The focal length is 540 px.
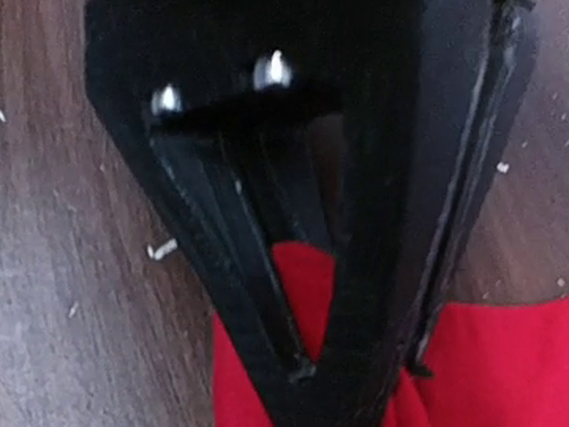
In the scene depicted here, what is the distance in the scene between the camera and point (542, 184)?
0.155 metres

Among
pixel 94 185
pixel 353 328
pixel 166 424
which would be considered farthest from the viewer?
pixel 94 185

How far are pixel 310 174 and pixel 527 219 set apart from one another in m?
0.074

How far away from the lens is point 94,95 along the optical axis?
0.086 meters

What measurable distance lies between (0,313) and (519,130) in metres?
0.160

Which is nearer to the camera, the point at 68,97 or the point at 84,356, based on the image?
the point at 84,356

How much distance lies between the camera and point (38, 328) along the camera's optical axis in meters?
0.113

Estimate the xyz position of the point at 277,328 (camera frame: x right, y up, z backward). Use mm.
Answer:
(-1, -19, -87)

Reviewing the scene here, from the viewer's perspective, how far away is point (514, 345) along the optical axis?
4.82 inches

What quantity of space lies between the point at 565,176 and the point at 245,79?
133 mm

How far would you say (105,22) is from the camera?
0.260 feet

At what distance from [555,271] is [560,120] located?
0.199ft

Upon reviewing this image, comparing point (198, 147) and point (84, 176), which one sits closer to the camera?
point (198, 147)

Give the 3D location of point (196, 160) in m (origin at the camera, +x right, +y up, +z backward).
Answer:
(-0.014, 0.009, -0.087)

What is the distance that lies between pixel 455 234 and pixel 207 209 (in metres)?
0.040

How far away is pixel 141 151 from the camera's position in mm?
84

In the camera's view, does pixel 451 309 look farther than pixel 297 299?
Yes

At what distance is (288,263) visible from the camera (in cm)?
9.3

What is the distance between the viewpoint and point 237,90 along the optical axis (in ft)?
0.223

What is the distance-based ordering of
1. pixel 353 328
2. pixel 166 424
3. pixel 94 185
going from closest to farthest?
pixel 353 328, pixel 166 424, pixel 94 185

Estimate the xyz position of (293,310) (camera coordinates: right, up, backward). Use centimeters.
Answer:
(0.1, -1.7, -9.0)

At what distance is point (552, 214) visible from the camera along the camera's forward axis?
15.0cm
